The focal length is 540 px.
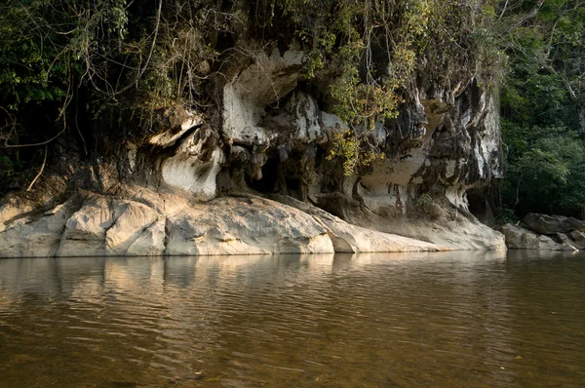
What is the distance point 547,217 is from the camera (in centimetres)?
2352

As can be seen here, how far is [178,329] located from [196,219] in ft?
30.2

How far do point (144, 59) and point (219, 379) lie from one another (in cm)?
1175

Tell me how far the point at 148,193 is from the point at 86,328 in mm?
9734

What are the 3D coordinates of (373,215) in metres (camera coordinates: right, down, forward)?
(3.08, 0.83, 20.58)

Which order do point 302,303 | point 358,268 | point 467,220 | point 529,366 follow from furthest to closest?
point 467,220 → point 358,268 → point 302,303 → point 529,366

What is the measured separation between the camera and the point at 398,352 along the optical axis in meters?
4.14

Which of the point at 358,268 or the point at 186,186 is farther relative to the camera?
the point at 186,186

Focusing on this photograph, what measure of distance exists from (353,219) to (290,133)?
4496 mm

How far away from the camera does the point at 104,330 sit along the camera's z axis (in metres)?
4.57

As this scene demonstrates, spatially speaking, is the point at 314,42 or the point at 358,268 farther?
the point at 314,42

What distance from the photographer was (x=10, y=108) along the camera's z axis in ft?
44.4

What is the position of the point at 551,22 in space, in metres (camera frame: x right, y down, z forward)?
(13.20, -8.73, 27.70)

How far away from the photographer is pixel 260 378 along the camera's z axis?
3.43 meters

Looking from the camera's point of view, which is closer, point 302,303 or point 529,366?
point 529,366

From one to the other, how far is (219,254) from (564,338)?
9.68m

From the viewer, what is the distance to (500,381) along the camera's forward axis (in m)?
3.50

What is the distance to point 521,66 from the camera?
28000mm

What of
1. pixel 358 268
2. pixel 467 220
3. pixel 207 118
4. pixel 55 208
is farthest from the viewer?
pixel 467 220

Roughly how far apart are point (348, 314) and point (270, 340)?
1.44 meters

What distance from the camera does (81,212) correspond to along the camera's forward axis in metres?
12.6

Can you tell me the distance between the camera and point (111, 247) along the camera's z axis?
12.4 meters

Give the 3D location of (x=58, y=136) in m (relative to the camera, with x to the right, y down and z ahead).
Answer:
(-6.13, -1.50, 14.26)
